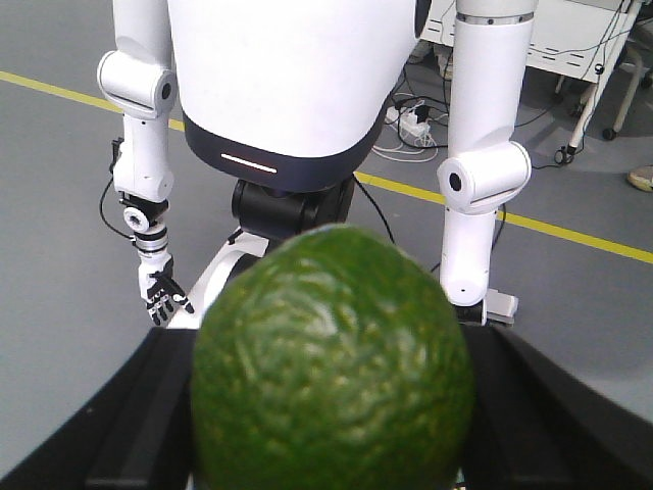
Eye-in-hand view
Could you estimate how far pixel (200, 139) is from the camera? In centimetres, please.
about 67.5 cm
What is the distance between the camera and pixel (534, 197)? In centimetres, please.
about 208.9 cm
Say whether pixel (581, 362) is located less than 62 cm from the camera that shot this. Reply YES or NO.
NO
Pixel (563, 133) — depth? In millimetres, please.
about 2485 mm
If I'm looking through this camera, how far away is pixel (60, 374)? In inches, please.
about 53.0 in
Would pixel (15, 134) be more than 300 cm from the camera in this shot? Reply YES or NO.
NO
